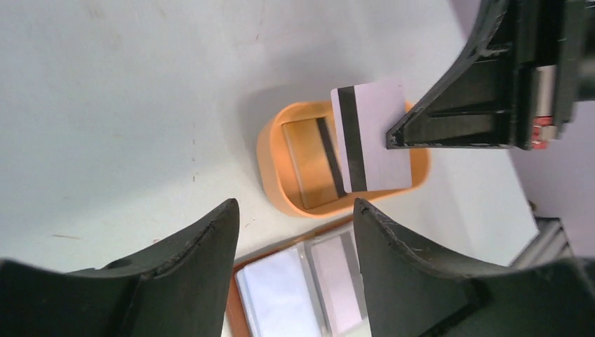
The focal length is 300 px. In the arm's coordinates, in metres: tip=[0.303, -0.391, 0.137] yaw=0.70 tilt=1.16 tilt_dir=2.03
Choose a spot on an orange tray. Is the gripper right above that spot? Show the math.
Orange tray: pixel (273, 161)
Spot straight below the gripper: (225, 218)
Offset right in the image ≈ 0.027 m
Offset up in the image ≈ 0.045 m
Image right, in the arm's axes = (cos(yaw), sin(yaw)) = (cos(0.70), sin(0.70)) = (0.765, 0.644)
Image up, in the arm's axes = (-sin(yaw), cos(yaw)) = (-0.644, 0.765)
Move = offset right × image right + offset up × image up = 0.027 × (0.765, 0.644) + 0.045 × (-0.644, 0.765) = (-0.008, 0.052) m
New position = tip + move = (0.303, -0.391) + (-0.008, 0.052) = (0.295, -0.339) m
Distance to move = √((-0.008)² + 0.052²) = 0.053 m
Lined up (within 0.02 m)? 0.053 ≥ 0.02, so no
